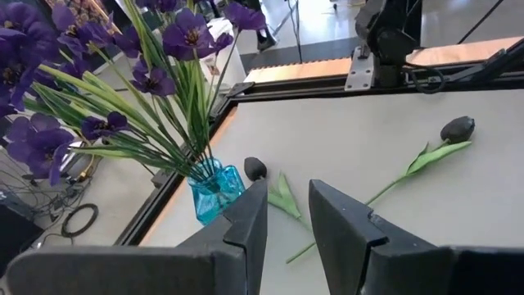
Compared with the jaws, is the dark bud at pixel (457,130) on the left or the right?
right
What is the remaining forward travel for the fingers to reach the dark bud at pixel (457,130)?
around 10.3 inches
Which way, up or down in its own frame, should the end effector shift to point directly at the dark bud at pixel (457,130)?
down
